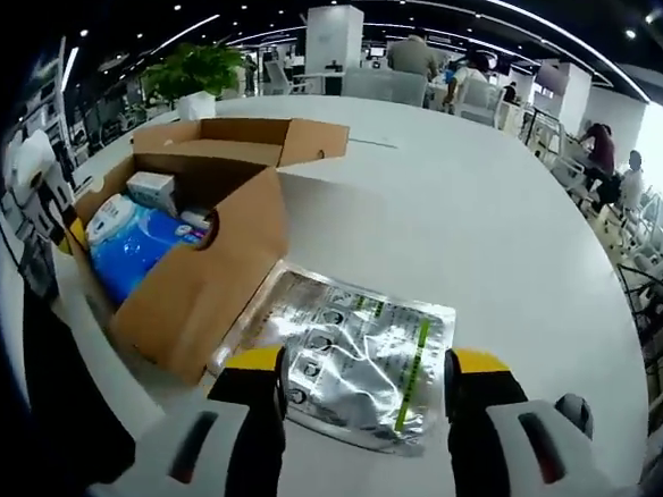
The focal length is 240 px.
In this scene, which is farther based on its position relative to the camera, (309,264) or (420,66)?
(420,66)

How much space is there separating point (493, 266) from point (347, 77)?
1332 millimetres

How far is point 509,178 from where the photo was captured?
37.9cm

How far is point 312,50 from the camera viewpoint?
3942 mm

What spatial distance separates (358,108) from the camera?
29.00 inches

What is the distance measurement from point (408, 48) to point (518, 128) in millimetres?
2856

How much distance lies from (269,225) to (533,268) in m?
0.289

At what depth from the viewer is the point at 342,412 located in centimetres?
12.6

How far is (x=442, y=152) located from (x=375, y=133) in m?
0.166

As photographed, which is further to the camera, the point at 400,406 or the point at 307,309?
the point at 307,309

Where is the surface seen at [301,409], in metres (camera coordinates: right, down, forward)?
(-0.022, 0.103, 0.129)

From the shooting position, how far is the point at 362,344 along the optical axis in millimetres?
163

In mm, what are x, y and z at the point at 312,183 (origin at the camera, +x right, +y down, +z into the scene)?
(-28, -93, 334)

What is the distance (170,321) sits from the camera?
10.9 centimetres

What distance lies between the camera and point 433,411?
0.404ft

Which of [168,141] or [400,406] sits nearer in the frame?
[400,406]

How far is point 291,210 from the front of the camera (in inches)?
11.26
